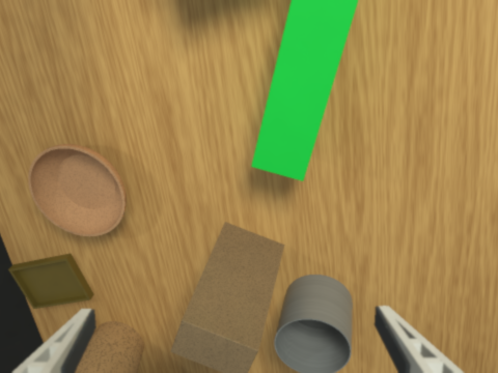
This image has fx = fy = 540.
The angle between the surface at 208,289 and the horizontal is 90°.
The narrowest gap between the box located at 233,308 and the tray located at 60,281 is 20.0 cm.
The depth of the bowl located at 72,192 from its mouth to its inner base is 2.6 cm.
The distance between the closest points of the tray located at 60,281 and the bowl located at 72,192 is 6.7 cm.
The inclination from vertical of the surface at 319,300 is 1°.
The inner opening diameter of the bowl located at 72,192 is 11.5 cm.
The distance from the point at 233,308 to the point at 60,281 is 32.6 cm.
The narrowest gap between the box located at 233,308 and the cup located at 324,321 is 2.6 cm.
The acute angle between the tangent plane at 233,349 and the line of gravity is 90°.
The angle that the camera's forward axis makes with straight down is 31°.
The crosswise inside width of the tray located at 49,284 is 6.4 cm.
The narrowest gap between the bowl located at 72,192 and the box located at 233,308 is 11.3 cm.
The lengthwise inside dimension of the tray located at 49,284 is 9.2 cm.
